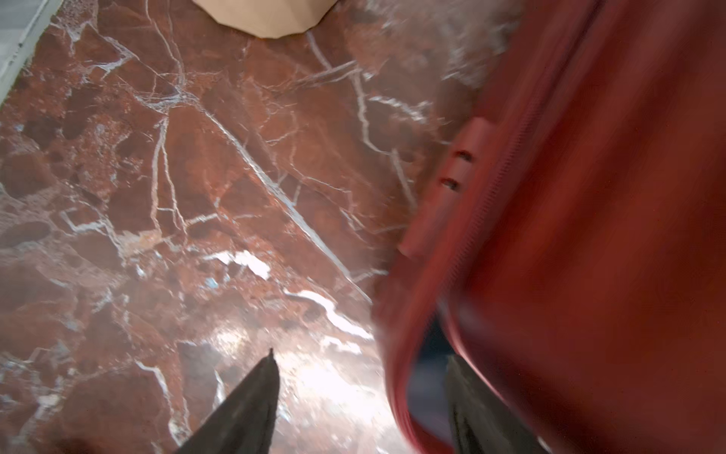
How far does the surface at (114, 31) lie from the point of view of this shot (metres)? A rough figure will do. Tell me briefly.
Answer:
From where the picture was taken, the surface at (114, 31) is about 0.21m away.
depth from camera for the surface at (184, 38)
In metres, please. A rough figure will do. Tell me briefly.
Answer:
From the viewpoint of this photo, the surface at (184, 38) is 0.21m away.
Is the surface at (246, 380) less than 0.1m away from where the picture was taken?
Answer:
yes
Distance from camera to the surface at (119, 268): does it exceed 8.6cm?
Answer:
yes
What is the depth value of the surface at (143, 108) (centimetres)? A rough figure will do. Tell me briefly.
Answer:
Along the camera's viewing axis, the surface at (143, 108) is 21cm out.
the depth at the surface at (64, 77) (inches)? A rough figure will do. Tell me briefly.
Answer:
The camera is separated from the surface at (64, 77) by 8in.
